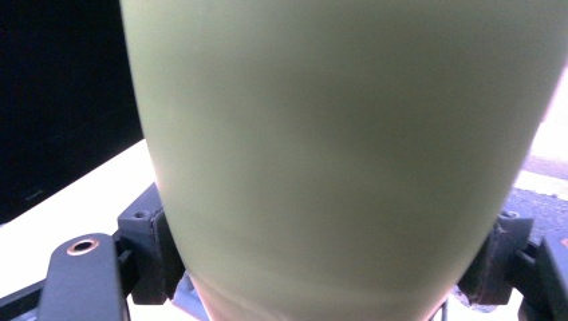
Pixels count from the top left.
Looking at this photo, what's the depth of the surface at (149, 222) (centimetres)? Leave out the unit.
7.0
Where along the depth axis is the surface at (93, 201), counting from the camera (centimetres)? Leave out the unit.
42.6
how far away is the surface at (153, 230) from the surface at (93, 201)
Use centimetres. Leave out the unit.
43.5
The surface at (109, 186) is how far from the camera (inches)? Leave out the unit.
17.7
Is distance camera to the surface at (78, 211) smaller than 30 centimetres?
no
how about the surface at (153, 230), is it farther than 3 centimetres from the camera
yes
